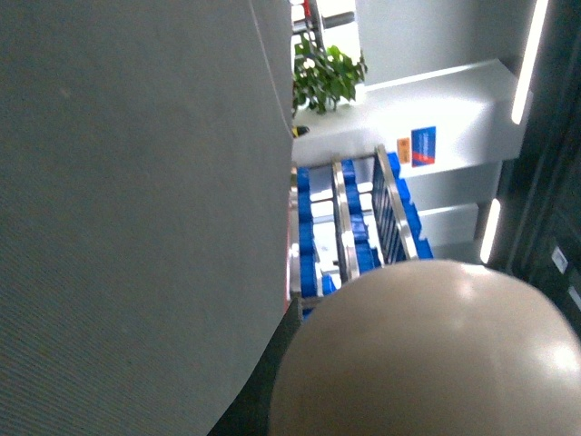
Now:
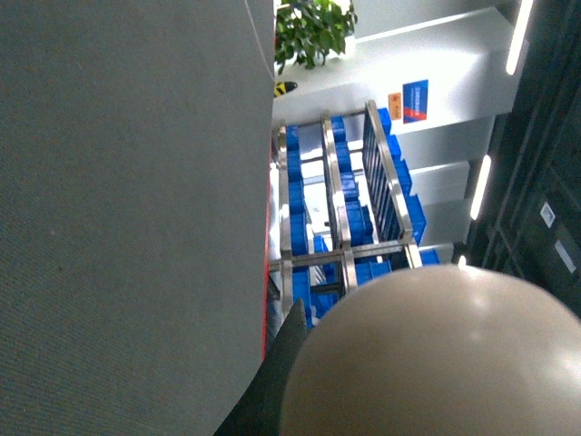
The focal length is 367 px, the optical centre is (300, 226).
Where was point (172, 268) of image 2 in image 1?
[209, 344]
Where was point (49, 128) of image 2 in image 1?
[123, 236]
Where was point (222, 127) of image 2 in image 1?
[250, 195]
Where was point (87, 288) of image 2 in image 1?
[147, 379]
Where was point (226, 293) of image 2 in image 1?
[252, 359]
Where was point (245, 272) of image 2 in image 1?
[267, 334]
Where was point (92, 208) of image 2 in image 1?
[151, 302]
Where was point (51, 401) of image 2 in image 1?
out of view
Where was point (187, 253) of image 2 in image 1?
[221, 327]
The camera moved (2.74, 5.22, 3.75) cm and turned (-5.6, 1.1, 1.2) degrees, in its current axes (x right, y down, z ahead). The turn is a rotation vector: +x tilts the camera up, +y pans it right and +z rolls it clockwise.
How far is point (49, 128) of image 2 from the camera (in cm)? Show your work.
In image 1: (123, 236)
Lens distortion: small
Without the rotation = (123, 236) rotated by (5.6, -1.1, -1.2) degrees = (114, 204)
Disparity in y = 204 - 128 = 76 px
Pixels from centre = 204 - 226 = -22 px
Depth = (focal length · move down - pixels from centre · move ahead) / disparity = (367 · 5.22 - (-22) · 3.75) / 76 = (1915.74 - (-82.5)) / 76 = 1998.24 / 76 = 26.3 cm
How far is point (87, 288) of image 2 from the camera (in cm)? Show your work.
In image 1: (147, 379)
Lens distortion: small
Without the rotation = (147, 379) rotated by (5.6, -1.1, -1.2) degrees = (147, 343)
Disparity in x = 147 - 87 = 60 px
Pixels from centre = 147 - 300 = -153 px
Depth = (focal length · move right - pixels from centre · move ahead) / disparity = (367 · 2.74 - (-153) · 3.75) / 60 = (1005.58 - (-573.75)) / 60 = 1579.33 / 60 = 26.3 cm
